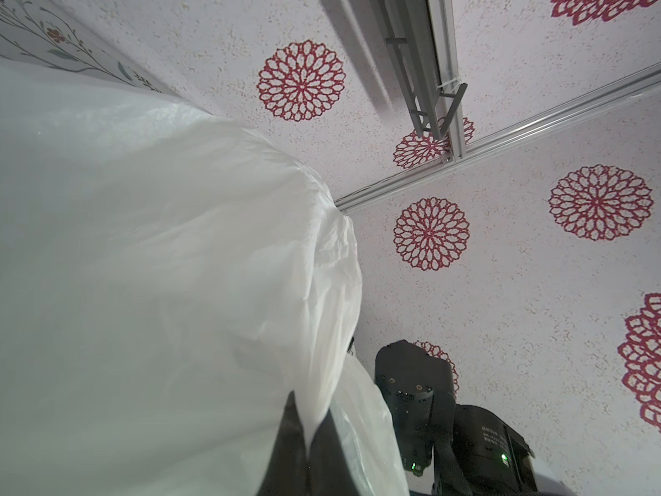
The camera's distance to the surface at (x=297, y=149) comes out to 70.0 centimetres.
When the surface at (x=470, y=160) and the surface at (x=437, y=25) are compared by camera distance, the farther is the surface at (x=470, y=160).
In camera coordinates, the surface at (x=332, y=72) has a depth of 52.7 centimetres.
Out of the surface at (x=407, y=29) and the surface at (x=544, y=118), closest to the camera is the surface at (x=407, y=29).
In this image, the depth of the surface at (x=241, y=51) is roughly 45.0 centimetres.
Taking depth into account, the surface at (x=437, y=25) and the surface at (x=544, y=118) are 47.2 centimetres apart.
